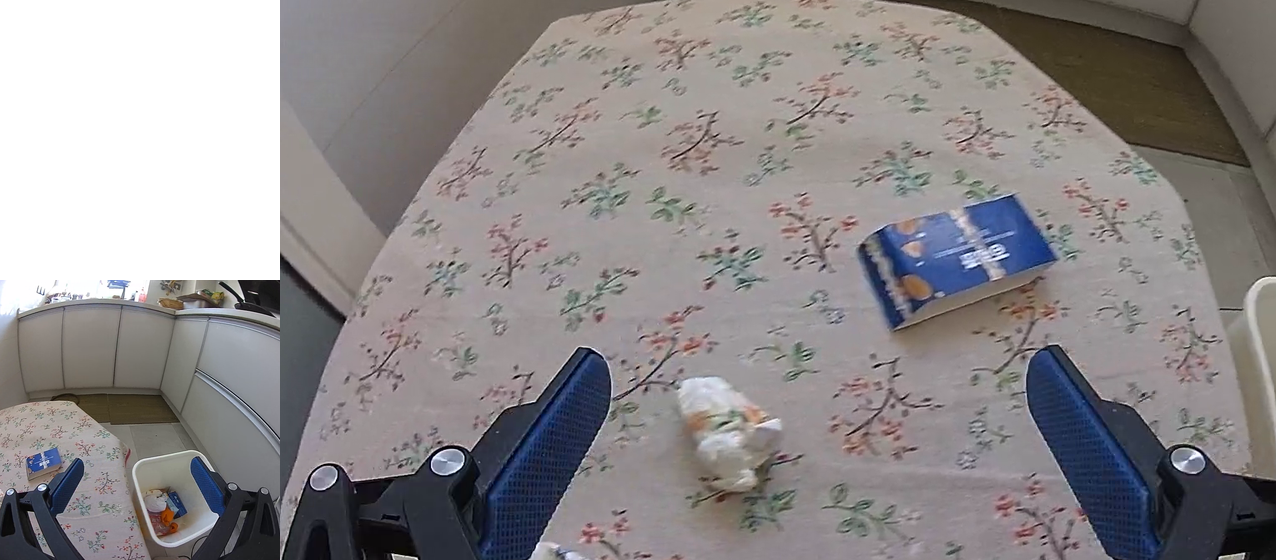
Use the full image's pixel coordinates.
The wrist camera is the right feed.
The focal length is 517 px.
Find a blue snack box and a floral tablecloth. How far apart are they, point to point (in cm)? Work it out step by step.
Blue snack box: at (956, 266), depth ≈ 27.4 cm
Floral tablecloth: at (740, 135), depth ≈ 35.6 cm
Offset across the image ≈ 15.6 cm
Depth offset = 35.6 - 27.4 = 8.2 cm
Straight-line distance = sqrt(offset across the image^2 + depth offset^2) = sqrt(15.6^2 + 8.2^2) = 17.6 cm
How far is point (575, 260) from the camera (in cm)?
29.6
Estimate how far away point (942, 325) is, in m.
0.27
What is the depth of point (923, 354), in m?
0.26
